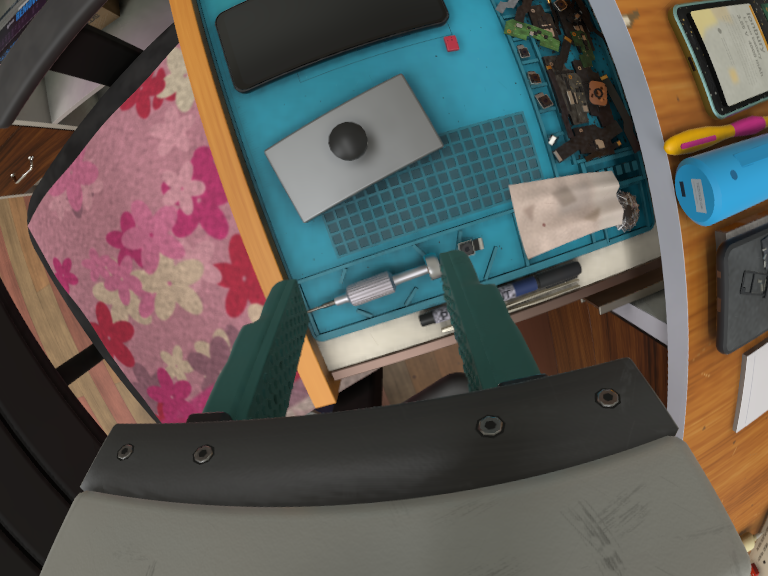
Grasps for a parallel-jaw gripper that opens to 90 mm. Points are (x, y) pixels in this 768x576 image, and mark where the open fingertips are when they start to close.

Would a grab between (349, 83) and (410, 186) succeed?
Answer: Yes

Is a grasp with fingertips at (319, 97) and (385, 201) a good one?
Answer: Yes

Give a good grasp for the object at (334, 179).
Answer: [[324, 98], [382, 198]]

